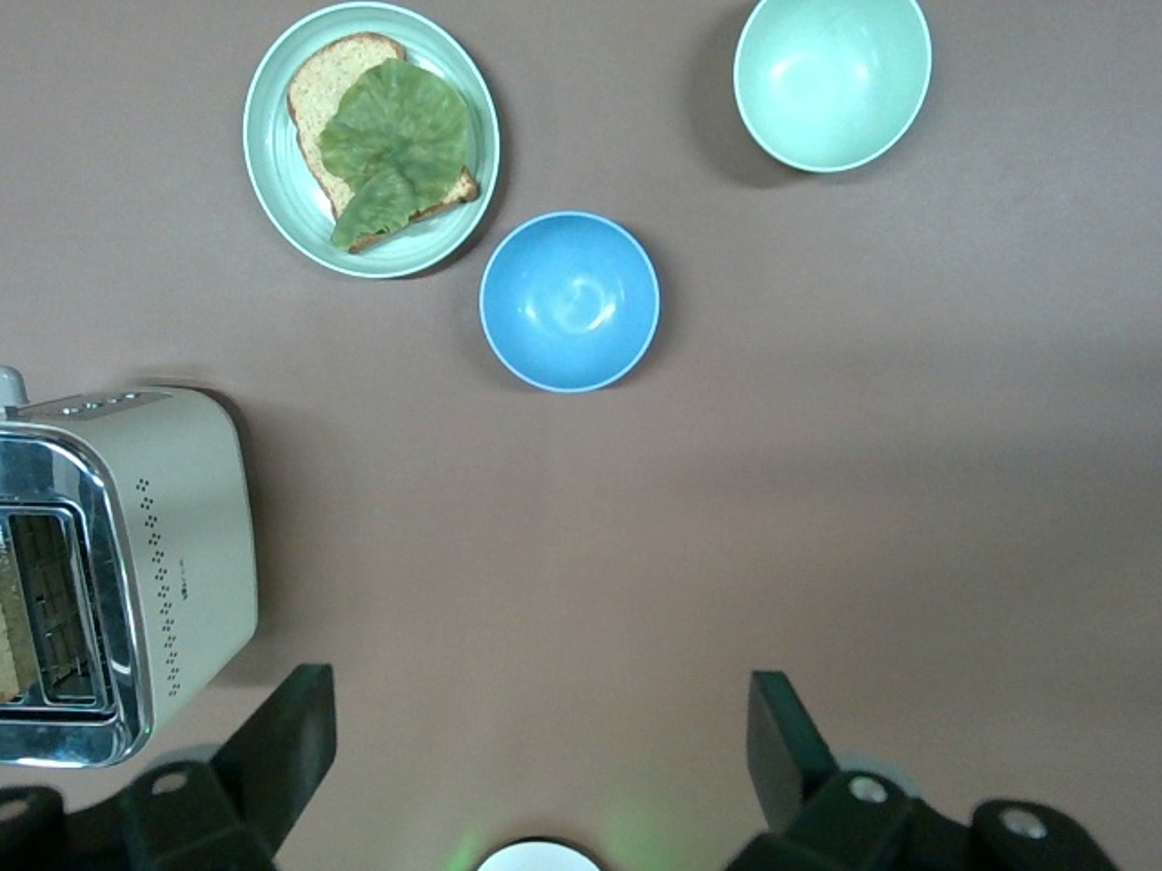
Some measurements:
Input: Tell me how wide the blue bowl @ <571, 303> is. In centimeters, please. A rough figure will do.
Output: 14 centimeters.
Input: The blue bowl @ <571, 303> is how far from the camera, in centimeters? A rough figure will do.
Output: 57 centimeters.
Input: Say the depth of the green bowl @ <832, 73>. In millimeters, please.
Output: 521 millimeters.
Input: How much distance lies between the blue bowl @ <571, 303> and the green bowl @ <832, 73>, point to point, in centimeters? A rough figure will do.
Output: 26 centimeters.
